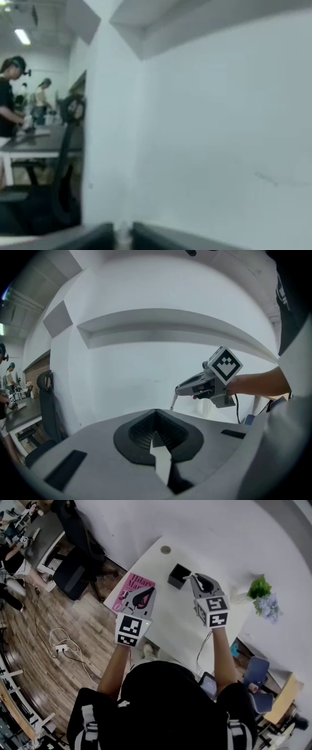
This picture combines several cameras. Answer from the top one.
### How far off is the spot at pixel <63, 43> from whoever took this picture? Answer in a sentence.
The camera is separated from the spot at pixel <63, 43> by 539.0cm.

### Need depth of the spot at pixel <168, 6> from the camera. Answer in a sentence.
In camera coordinates, the spot at pixel <168, 6> has a depth of 53.8cm.

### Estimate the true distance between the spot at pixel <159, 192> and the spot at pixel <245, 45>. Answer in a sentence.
The direct distance between the spot at pixel <159, 192> and the spot at pixel <245, 45> works out to 49.4cm.

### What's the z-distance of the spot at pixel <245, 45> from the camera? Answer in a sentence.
The range from the camera to the spot at pixel <245, 45> is 33.1cm.

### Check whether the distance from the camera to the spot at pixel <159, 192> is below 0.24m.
no

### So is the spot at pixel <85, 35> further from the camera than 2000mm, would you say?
no

